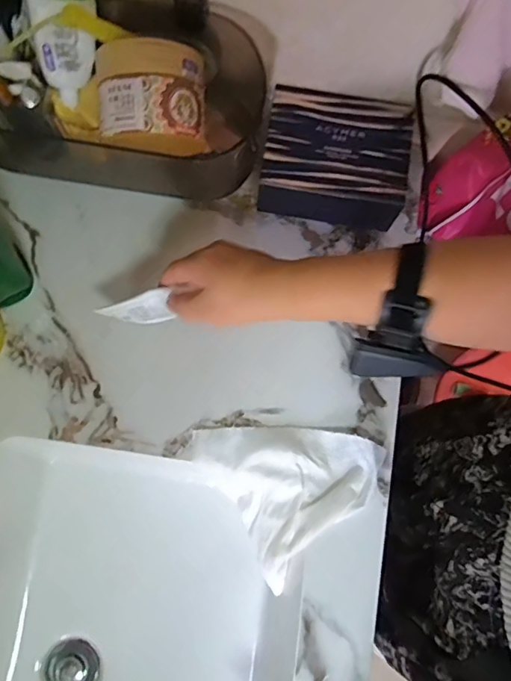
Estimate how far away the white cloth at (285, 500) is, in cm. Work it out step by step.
Edges: (193, 459), (378, 459)
True size ≈ 19.3 cm
Size in pixels = 378 - 193 = 185 px
Focal length ≈ 500 px
Depth = focal length * true size / size in pixels = 500 * 19.3 / 185 = 52.2 cm
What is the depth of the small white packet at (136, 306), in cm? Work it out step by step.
Edges: (95, 311), (171, 292)
True size ≈ 7.6 cm
Size in pixels = sqrt((171 - 95)^2 + (311 - 292)^2) = 78 px
Depth = focal length * true size / size in pixels = 500 * 7.6 / 78 = 48.7 cm
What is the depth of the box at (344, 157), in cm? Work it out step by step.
Edges: (263, 151), (408, 172)
True size ≈ 15.9 cm
Size in pixels = sqrt((408 - 263)^2 + (172 - 151)^2) = 147 px
Depth = focal length * true size / size in pixels = 500 * 15.9 / 147 = 54.1 cm
